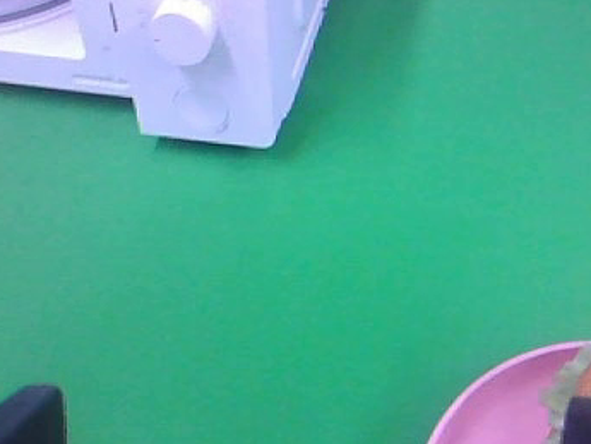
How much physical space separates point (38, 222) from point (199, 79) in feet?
0.433

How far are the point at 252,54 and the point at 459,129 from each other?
6.31 inches

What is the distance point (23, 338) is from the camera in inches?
18.64

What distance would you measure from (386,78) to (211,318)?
0.768 ft

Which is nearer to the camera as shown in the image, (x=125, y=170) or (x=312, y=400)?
(x=312, y=400)

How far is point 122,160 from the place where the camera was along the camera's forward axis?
56.4 cm

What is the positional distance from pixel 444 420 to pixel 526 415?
1.99 inches

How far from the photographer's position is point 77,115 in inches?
23.38

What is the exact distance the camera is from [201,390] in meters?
0.449

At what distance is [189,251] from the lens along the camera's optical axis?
51.2cm

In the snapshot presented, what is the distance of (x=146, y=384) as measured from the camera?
45.2 cm

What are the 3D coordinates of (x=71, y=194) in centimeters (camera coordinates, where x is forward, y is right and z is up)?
(54.5, -14.1, 1.7)

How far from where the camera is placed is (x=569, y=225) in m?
0.517

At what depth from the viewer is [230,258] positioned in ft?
1.663

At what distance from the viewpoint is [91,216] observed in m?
0.532

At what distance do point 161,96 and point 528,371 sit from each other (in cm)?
27.2

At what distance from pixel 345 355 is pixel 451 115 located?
0.208 meters

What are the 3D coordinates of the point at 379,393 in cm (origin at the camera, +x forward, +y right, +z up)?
(44.4, 4.4, -8.9)

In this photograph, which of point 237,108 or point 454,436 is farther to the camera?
point 237,108

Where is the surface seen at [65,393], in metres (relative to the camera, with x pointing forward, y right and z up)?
(0.450, -0.119, -0.089)

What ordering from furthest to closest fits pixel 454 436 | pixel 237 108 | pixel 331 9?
1. pixel 331 9
2. pixel 237 108
3. pixel 454 436

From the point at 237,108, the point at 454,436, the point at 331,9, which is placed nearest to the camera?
the point at 454,436

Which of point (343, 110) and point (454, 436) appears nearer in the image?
point (454, 436)
